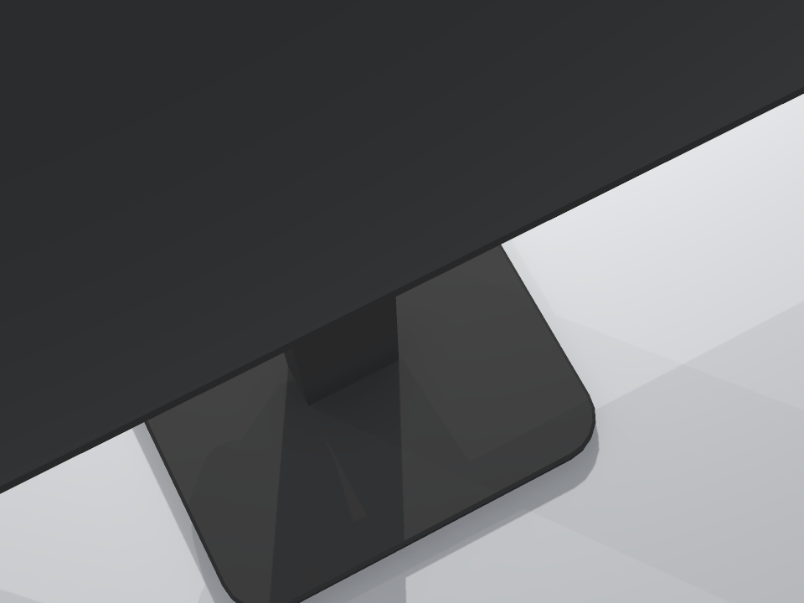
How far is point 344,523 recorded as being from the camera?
74.4 centimetres

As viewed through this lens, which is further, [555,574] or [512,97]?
[555,574]

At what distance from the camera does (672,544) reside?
0.748m

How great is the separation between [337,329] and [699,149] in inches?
10.71

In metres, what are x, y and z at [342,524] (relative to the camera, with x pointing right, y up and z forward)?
(-0.031, -0.117, 0.744)

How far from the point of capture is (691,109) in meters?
0.612

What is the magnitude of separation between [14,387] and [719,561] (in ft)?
1.305

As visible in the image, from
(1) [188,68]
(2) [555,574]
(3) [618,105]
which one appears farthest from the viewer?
(2) [555,574]

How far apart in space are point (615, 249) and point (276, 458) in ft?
0.735

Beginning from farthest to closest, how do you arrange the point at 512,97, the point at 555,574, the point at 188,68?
the point at 555,574 > the point at 512,97 > the point at 188,68

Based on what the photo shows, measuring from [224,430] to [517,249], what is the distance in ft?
0.635

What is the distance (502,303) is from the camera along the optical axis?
783 mm

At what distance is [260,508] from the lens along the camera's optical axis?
74.7cm

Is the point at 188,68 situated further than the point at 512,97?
No

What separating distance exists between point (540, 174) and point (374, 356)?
187mm

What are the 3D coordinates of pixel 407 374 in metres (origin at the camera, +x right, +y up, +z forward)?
(0.003, -0.040, 0.770)

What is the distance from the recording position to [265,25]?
382 mm

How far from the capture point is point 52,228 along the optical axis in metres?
0.424

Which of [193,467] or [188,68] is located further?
[193,467]

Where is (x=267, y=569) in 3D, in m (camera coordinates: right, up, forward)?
(-0.070, -0.139, 0.736)

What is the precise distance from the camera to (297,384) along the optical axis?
0.768 metres

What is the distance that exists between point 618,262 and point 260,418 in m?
0.219

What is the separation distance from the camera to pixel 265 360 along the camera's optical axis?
631mm
